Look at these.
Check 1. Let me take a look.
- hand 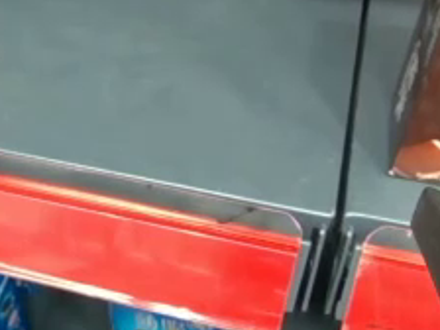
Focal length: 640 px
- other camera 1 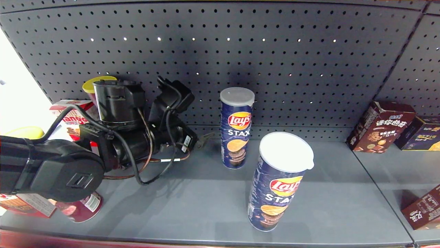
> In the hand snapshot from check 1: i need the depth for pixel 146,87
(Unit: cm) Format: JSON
{"estimate_cm": 26.9}
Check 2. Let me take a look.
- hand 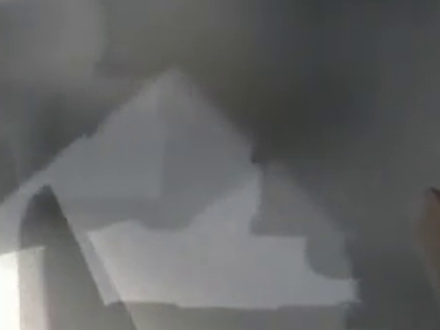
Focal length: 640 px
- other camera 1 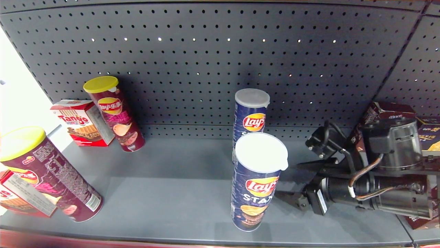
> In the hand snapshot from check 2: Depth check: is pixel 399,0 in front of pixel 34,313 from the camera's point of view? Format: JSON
{"estimate": false}
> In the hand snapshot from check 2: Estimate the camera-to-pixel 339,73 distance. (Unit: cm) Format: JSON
{"estimate_cm": 20.8}
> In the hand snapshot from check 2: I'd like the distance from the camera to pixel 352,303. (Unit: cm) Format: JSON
{"estimate_cm": 18.7}
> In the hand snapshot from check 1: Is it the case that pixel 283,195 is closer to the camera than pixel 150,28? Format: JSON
{"estimate": true}
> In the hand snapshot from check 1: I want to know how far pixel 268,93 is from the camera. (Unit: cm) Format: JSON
{"estimate_cm": 27.0}
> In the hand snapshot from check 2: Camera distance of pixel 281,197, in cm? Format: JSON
{"estimate_cm": 19.4}
